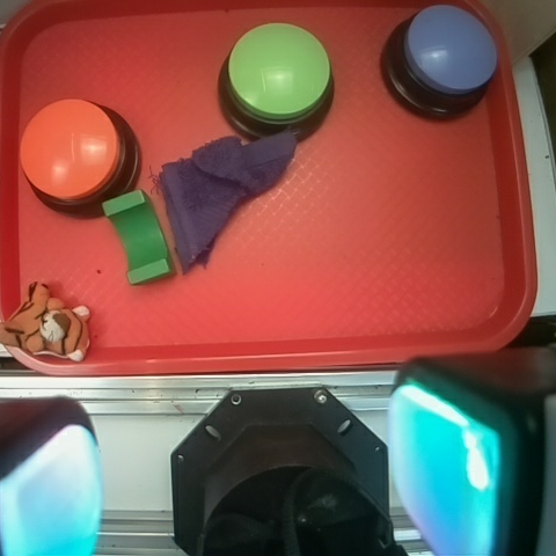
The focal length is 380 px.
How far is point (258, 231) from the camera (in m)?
0.287
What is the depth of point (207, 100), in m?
0.290
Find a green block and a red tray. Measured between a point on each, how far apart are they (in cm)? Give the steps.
Green block: at (140, 235), depth ≈ 27.1 cm
Red tray: at (378, 279), depth ≈ 28.7 cm
Gap across the image ≈ 17.7 cm
Depth gap = 28.7 - 27.1 = 1.6 cm
Straight-line distance = √(gap across the image² + depth gap²) = √(17.7² + 1.6²) = 17.8 cm
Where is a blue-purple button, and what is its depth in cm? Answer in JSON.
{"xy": [447, 52], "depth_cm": 26.6}
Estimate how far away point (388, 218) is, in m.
0.289
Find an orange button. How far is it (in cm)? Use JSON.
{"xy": [74, 152], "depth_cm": 25.1}
